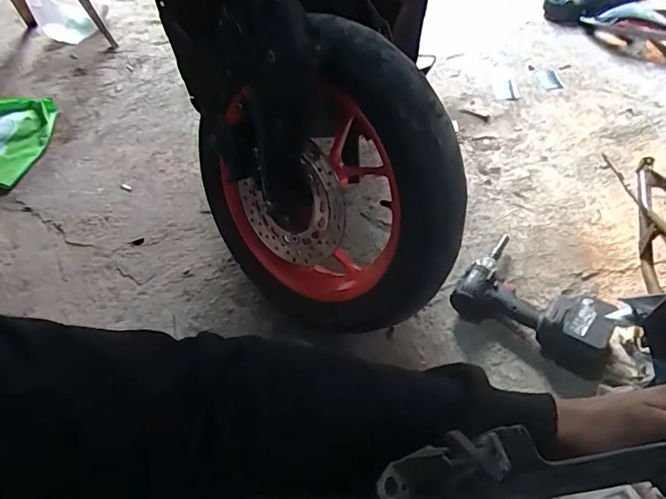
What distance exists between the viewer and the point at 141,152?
1343 mm

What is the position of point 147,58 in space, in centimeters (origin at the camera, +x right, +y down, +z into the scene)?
(-58.2, -60.0, 160.0)

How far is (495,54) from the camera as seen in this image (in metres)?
1.557

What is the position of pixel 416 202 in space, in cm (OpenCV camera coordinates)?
(11.7, -6.6, 71.3)

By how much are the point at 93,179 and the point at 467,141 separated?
0.949 meters

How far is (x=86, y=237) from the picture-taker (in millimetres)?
1134

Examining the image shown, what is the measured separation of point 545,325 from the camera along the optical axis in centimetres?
86.3

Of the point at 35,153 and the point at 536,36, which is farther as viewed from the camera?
the point at 536,36

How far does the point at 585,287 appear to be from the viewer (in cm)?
98.4

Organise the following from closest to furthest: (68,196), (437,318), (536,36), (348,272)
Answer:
(348,272)
(437,318)
(68,196)
(536,36)

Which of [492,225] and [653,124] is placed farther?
[653,124]

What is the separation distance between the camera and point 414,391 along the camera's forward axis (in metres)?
0.362

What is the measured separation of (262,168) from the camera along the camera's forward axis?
30.69 inches

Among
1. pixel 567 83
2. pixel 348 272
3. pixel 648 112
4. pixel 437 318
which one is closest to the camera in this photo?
pixel 348 272

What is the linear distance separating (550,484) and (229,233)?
762 millimetres

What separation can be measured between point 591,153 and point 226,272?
0.929 m

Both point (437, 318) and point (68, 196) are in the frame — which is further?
point (68, 196)

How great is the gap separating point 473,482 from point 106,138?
1.361 metres

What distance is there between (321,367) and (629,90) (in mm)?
1478

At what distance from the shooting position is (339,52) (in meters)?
0.667

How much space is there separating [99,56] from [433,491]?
1710mm

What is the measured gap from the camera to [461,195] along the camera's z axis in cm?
67.8

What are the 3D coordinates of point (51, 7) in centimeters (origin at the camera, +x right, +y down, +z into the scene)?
(-93.8, -80.7, 169.9)
